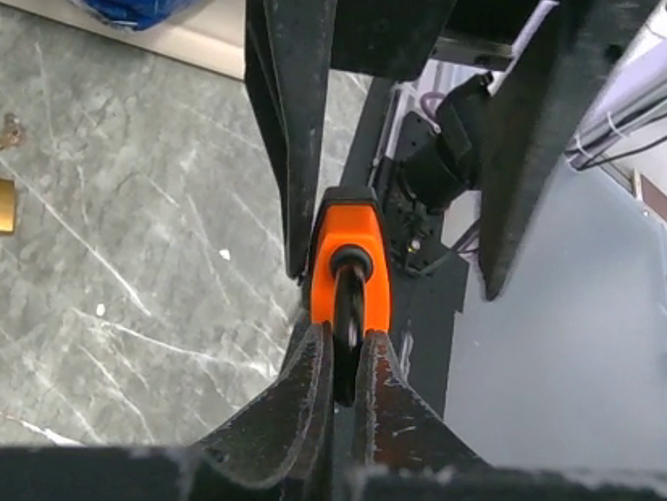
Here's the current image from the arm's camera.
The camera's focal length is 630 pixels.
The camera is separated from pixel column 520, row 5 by 8 inches.
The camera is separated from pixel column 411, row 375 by 21 inches.
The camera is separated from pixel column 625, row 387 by 28 inches.
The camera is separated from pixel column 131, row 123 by 20 inches.
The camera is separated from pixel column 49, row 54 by 19 inches.
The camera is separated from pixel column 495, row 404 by 23 inches.
